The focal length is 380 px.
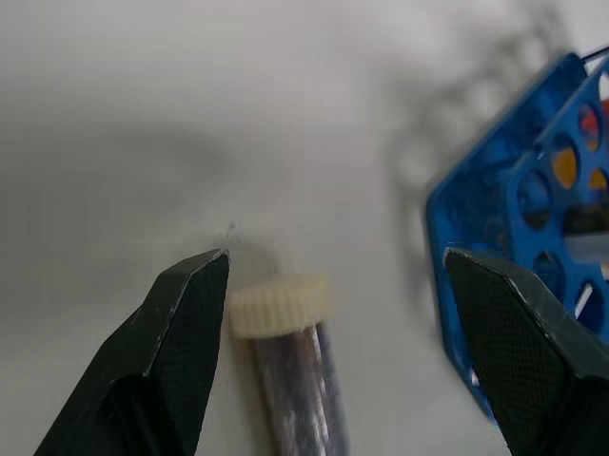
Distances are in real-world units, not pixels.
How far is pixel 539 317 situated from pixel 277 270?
103 mm

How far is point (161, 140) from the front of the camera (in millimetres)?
135

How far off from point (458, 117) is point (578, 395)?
0.654 feet

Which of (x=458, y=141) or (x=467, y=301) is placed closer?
(x=467, y=301)

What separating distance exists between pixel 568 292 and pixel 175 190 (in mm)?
187

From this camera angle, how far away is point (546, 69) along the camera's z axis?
285mm

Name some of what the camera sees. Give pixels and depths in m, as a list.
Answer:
- cream cap [281,303]: 0.128 m

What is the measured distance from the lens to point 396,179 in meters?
0.195

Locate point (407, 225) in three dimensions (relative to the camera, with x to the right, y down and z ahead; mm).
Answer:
(54, -2, 196)

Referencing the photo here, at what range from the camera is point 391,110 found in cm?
19.7

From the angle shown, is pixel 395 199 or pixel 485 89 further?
pixel 485 89

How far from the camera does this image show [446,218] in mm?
196

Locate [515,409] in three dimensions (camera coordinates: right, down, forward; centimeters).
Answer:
(4.0, 3.4, 7.0)

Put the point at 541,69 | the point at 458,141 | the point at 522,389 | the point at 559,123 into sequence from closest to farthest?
the point at 522,389 < the point at 559,123 < the point at 458,141 < the point at 541,69

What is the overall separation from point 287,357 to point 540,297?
3.46 inches

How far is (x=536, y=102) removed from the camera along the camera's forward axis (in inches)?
10.05

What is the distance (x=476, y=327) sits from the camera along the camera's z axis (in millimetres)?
85

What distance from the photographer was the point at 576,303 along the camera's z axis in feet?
0.622
